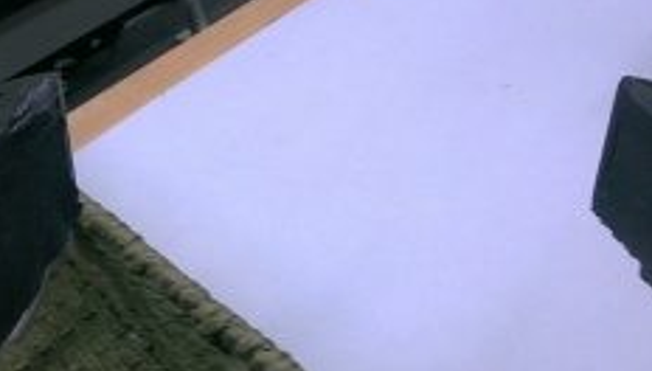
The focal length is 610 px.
The distance between the lens and the point at column 338, row 265 is 31 centimeters.
The point at column 420, row 262 has a depth from the camera of 30 centimeters.
The image puts the point at column 175, row 113 at a depth of 45 centimeters.
Out of the point at column 108, row 186 and the point at column 85, row 9, closest to the camera is the point at column 108, row 186.
In terms of distance to the camera, between the point at column 302, row 271 and the point at column 633, row 237 the larger belongs to the point at column 302, row 271.
